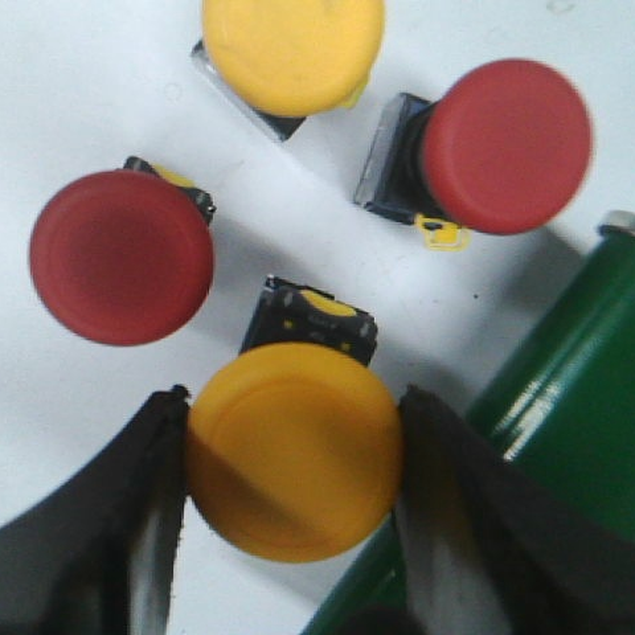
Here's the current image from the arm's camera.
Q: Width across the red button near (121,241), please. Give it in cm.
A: 3.8 cm.
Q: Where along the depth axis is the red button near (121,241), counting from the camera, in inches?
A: 5.4 in.
